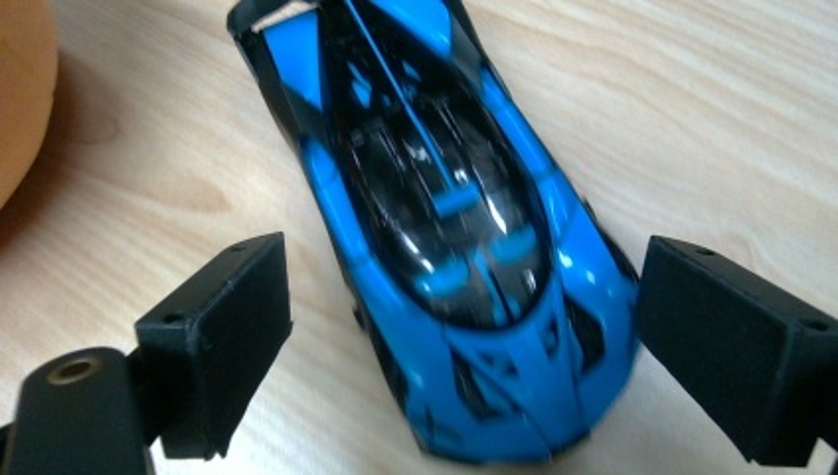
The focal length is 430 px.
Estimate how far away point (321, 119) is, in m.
0.117
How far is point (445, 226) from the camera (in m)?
0.106
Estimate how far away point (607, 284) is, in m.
0.092
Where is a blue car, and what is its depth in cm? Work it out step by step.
Location: (491, 278)
Edge pixels: (338, 256), (551, 157)
Apparent size = sqrt((551 - 338)^2 + (256 - 157)^2) = 235 px
True size: about 5.7 cm
Depth = focal length * true size / apparent size = 430 * 5.7 / 235 = 10.4 cm
